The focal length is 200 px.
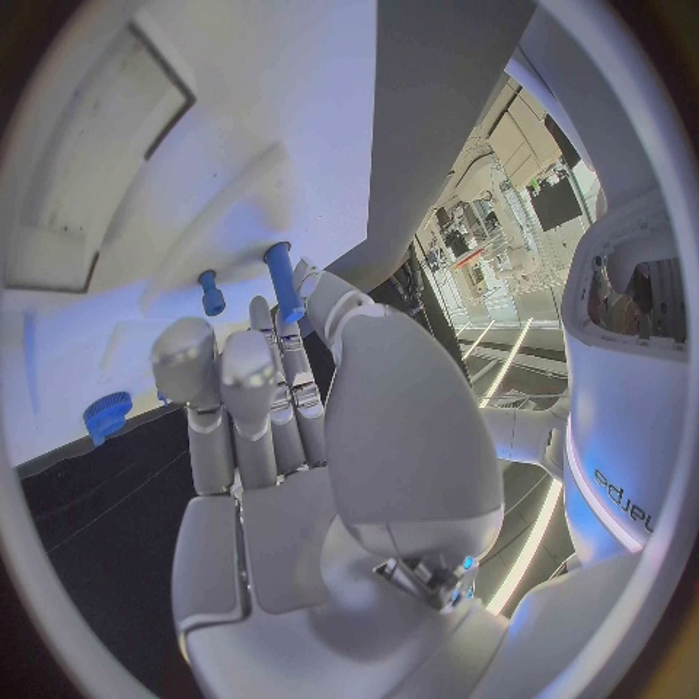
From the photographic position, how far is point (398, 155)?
0.118 meters

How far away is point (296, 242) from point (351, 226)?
0.065 m

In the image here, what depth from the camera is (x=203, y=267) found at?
9.5cm

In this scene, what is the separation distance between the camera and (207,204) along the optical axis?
0.221 feet

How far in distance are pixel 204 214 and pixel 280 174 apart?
41 mm

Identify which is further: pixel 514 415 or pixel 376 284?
pixel 376 284

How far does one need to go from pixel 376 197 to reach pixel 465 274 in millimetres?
3418

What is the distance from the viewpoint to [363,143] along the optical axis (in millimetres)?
93

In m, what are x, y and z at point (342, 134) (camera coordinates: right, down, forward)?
(0.000, -0.091, 0.080)

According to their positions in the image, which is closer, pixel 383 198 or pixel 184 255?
pixel 184 255

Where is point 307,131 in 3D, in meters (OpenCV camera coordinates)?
(-0.016, -0.080, 0.069)

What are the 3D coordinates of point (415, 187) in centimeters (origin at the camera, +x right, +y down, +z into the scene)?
(7.8, -13.9, 17.6)

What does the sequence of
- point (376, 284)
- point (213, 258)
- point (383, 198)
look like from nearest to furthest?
point (213, 258) → point (383, 198) → point (376, 284)

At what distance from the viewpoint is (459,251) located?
8.751 ft

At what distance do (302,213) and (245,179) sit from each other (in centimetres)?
5.2

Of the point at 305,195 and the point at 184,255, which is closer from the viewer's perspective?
the point at 184,255

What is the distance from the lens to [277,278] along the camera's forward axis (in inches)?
4.74

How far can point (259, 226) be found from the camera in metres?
0.103

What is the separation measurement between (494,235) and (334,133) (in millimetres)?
3413

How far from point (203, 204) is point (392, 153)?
0.126 metres

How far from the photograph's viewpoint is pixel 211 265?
99 mm

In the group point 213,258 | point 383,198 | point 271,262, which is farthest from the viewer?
point 383,198

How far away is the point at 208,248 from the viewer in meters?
0.088
